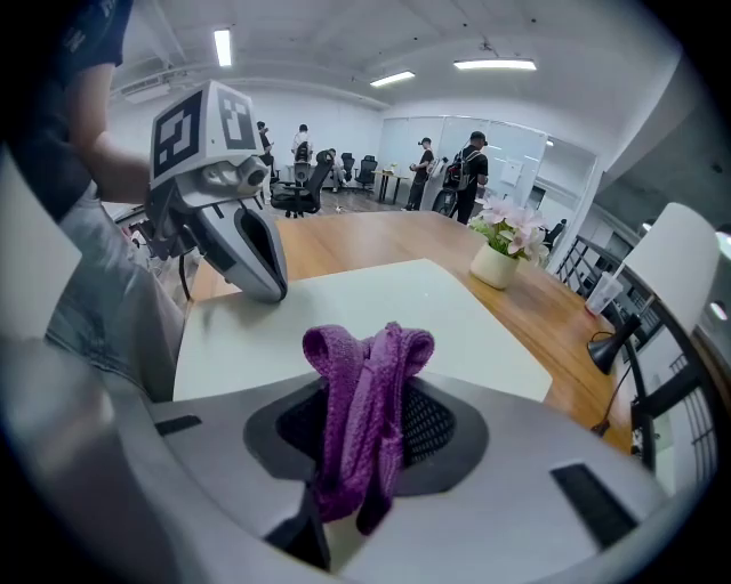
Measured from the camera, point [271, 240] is 16.5 cm away.
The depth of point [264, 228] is 16.1 cm.
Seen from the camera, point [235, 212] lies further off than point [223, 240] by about 2.0 cm.
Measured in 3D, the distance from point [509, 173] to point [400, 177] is 246.1 cm.
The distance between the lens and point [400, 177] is 382.0 cm.
